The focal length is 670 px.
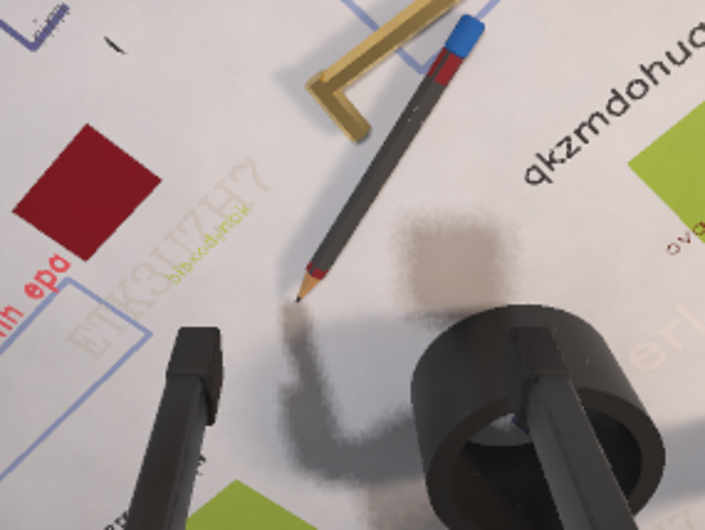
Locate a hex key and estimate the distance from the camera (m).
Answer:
(382,48), 0.222 m

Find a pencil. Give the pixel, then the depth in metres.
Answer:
(394, 149), 0.244 metres

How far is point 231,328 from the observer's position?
298 mm

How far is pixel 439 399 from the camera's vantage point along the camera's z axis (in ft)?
0.936

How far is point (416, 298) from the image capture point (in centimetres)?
29.5

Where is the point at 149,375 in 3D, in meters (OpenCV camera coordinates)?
(-0.093, 0.048, 0.311)

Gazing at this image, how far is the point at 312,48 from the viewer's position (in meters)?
0.229

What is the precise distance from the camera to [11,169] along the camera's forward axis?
249 millimetres

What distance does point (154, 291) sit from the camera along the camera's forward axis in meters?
0.285

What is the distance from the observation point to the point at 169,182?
25.6cm

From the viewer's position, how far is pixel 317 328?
0.301 metres
